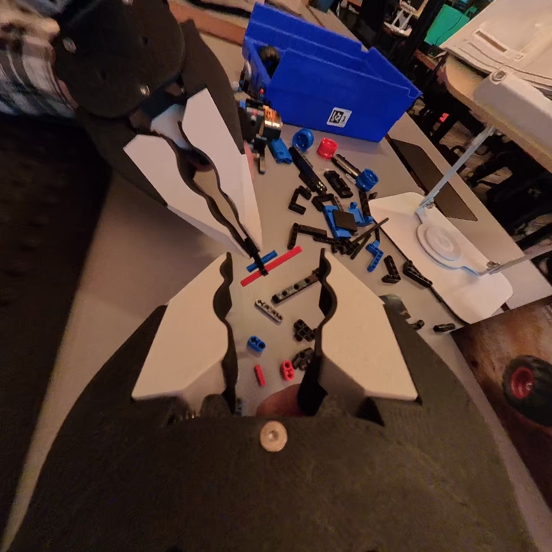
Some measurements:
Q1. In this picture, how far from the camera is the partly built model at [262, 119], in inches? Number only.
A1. 13

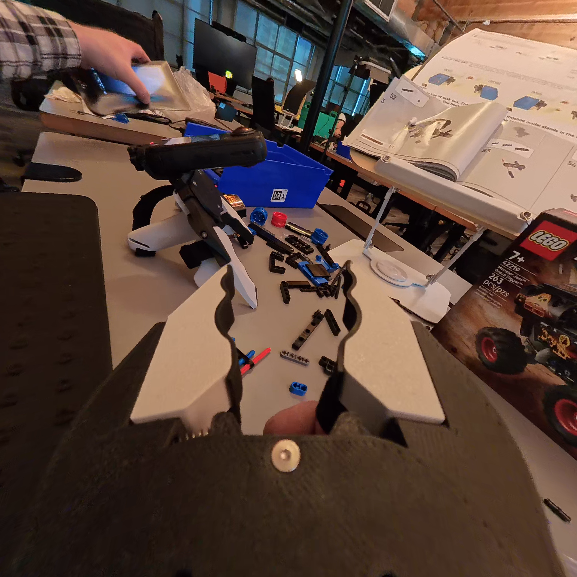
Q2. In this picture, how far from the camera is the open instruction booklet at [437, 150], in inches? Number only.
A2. 13

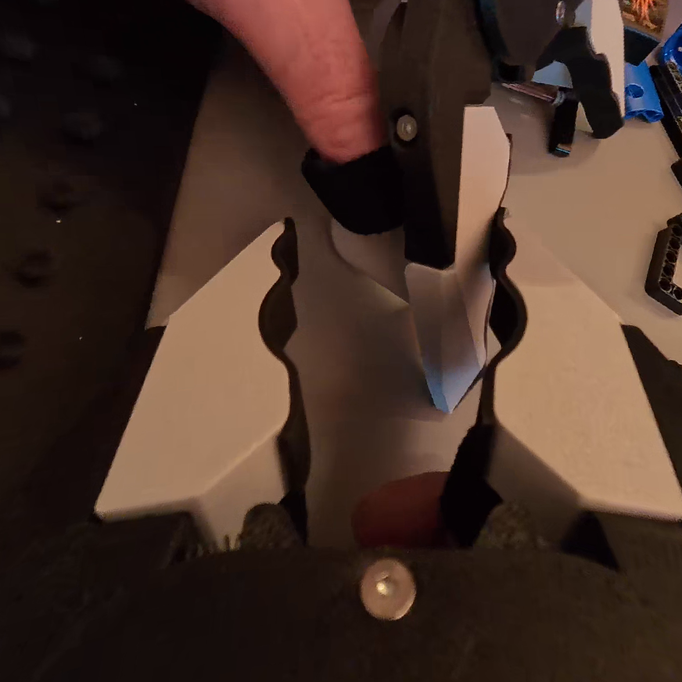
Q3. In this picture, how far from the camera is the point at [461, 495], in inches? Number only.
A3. 6

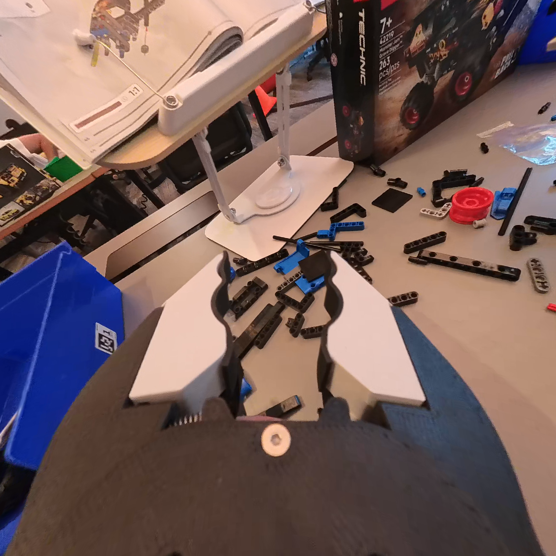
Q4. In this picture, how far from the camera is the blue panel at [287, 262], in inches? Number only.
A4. 11

